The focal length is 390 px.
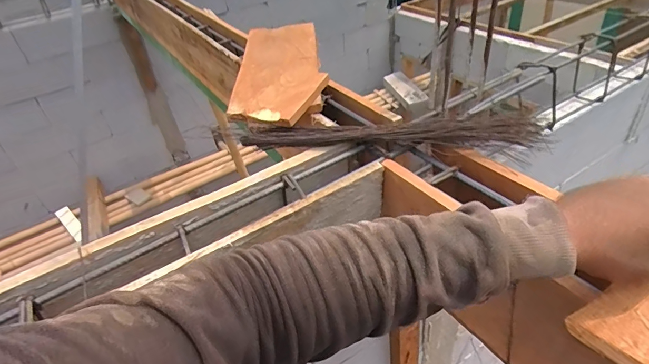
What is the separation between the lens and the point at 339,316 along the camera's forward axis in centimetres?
30.7

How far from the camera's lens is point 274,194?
0.570 metres

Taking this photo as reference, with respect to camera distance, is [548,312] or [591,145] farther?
[591,145]

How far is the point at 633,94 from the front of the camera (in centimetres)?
98.5

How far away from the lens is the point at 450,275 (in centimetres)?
30.6

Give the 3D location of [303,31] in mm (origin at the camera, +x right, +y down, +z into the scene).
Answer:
(-53, -380, 989)

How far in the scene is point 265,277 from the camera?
29.8 centimetres

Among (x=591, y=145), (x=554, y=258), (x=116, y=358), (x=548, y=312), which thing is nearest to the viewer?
(x=116, y=358)

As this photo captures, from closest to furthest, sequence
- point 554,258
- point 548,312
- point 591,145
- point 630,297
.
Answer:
point 554,258
point 630,297
point 548,312
point 591,145

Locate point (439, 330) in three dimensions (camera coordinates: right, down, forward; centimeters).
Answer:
(30.6, 39.5, 104.3)

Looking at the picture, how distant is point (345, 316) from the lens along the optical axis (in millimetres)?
308

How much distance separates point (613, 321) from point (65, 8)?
2.842m

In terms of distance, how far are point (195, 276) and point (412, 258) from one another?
0.541 ft

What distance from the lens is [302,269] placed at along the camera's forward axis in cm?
30.3

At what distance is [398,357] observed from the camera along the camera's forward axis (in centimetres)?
90.0

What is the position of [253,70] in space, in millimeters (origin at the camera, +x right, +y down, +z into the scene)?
(-154, -241, 844)

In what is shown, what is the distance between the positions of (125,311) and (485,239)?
0.844 ft

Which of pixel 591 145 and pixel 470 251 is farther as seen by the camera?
pixel 591 145

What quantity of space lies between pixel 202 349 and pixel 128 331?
4.5 centimetres

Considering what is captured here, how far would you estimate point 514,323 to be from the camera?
45.0 cm

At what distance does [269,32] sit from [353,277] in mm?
866

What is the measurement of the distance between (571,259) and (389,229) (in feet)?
0.448

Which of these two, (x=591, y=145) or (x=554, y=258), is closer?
(x=554, y=258)
